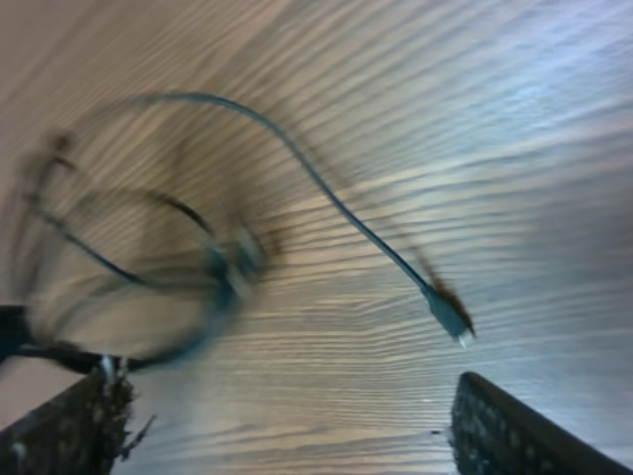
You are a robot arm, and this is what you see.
Measured in 3D, the distance from the spot at x=592, y=293 to the spot at x=368, y=170 is 13.0 centimeters.
From the lens, the spot at x=195, y=61 is about 30.3 centimeters away.
The camera sees the spot at x=592, y=293 at a depth of 21.2 centimeters.
Of the spot at x=368, y=170 and the spot at x=169, y=383, the more remote from the camera is the spot at x=169, y=383.
The spot at x=94, y=27 lies at a distance from the spot at x=195, y=61 of about 12.2 centimeters.
